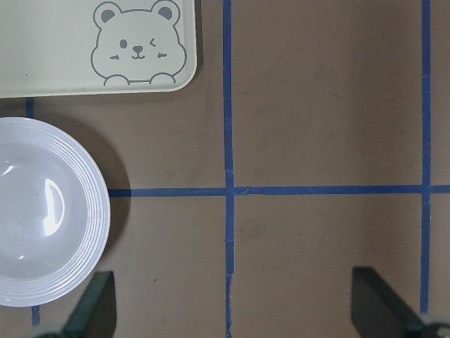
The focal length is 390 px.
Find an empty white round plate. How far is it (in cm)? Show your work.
Pixel: (17, 225)
Edge pixels: (22, 118), (22, 306)
Apparent size = 306 - 118 = 188 px
Physical size ≈ 22.3 cm
Depth = focal length · physical size / apparent size = 390 · 22.3 / 188 = 46.3 cm
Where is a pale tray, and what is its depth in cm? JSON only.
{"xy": [33, 20], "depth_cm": 46.7}
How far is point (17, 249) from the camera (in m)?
0.47
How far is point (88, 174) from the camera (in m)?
0.45
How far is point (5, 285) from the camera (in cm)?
46.0
